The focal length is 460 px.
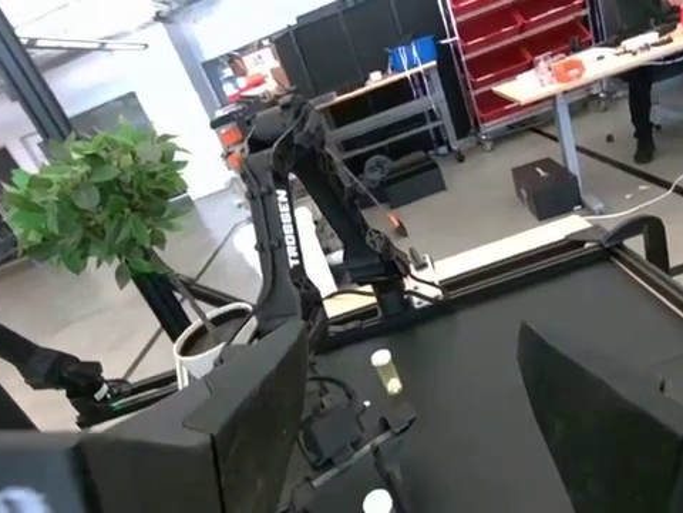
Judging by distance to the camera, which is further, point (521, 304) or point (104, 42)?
point (104, 42)

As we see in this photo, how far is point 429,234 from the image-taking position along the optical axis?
3.17 m

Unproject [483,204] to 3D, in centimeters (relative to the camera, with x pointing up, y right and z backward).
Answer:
(37.7, 103.1, -328.3)

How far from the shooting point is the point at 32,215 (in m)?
0.53

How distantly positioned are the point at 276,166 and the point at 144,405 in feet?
1.92

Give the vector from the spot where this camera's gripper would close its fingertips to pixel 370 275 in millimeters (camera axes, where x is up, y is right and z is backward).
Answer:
(-12, 32, -640)

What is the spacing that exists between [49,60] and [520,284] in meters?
5.35

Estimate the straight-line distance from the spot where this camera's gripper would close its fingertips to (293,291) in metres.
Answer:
0.42

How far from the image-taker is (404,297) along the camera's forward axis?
2.569ft

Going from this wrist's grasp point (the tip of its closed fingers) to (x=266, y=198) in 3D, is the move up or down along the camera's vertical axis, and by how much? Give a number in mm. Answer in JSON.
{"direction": "up", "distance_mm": 85}

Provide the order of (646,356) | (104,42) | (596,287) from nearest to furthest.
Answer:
(646,356)
(596,287)
(104,42)

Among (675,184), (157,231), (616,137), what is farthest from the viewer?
(616,137)

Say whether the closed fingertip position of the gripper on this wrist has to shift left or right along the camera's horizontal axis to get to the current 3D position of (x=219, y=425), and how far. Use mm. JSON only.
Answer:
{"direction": "left", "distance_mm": 32}

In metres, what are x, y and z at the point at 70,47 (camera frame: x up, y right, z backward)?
(1.928, -2.500, -4.361)

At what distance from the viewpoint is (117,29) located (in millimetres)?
4449

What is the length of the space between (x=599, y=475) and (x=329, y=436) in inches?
15.72

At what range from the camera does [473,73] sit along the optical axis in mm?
4158

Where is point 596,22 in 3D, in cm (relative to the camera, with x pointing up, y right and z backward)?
(206.0, 224.7, -388.8)

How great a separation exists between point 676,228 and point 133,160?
2.45 m

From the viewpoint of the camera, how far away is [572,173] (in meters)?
2.64

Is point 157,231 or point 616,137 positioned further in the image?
point 616,137

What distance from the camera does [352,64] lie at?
14.043 feet

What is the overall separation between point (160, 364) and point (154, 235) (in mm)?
2570

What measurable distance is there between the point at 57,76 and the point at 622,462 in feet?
18.55

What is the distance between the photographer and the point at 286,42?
4.23 m

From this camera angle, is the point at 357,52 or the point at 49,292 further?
the point at 49,292

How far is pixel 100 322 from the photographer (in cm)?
390.1
